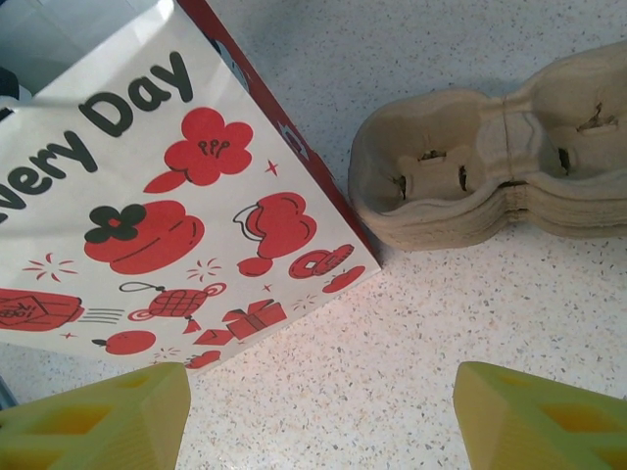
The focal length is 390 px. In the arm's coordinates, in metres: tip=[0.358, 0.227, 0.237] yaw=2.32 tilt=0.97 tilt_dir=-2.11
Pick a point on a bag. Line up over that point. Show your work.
Bag: at (168, 230)
Going straight down, the gripper lands at: (437, 410)
Error right in the picture: about -0.104 m
Error up in the picture: about 0.085 m
Picture right, in the arm's axes = (cos(yaw), sin(yaw)) = (cos(2.32), sin(2.32)) = (-0.681, 0.732)
Picture up, in the arm's axes = (-sin(yaw), cos(yaw)) = (-0.732, -0.681)
Move = error right * picture right + error up * picture up = -0.104 * (-0.681, 0.732) + 0.085 * (-0.732, -0.681) = (0.009, -0.134) m
New position = tip + move = (0.358, 0.227) + (0.009, -0.134) = (0.367, 0.093) m
Length of the move = sqrt(0.009^2 + (-0.134)^2) = 0.134 m
Lined up to begin with (within 0.02 m)? 0.134 >= 0.02, so no
